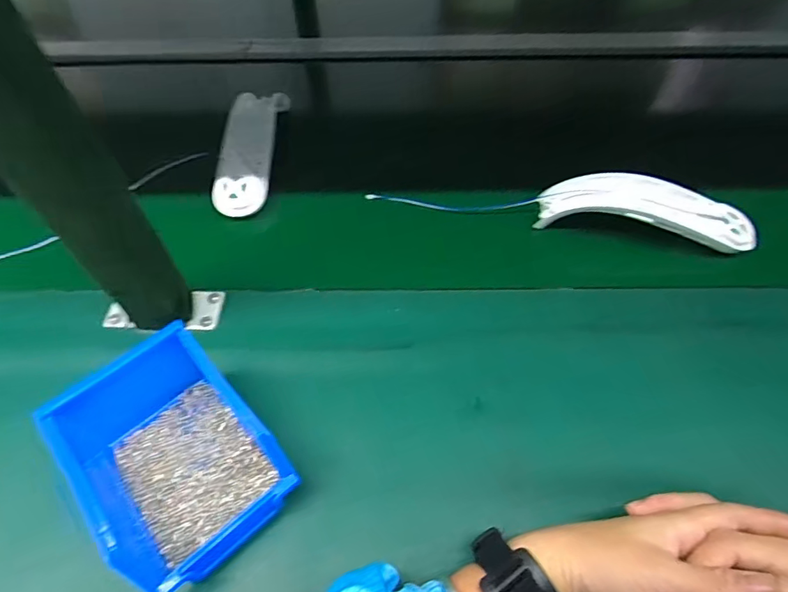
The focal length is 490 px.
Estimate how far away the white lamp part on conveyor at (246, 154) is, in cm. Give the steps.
Edges: (263, 96), (232, 218)
Actual span ~ 14.0 cm
Span in pixels = sqrt((263 - 232)**2 + (218 - 96)**2) = 126 px
Depth = focal length * actual span / span in pixels = 490 * 14.0 / 126 = 54.4 cm
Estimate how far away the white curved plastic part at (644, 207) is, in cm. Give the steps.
Edges: (536, 200), (756, 229)
Actual span ~ 21.8 cm
Span in pixels = sqrt((756 - 536)**2 + (229 - 200)**2) = 222 px
Depth = focal length * actual span / span in pixels = 490 * 21.8 / 222 = 48.1 cm
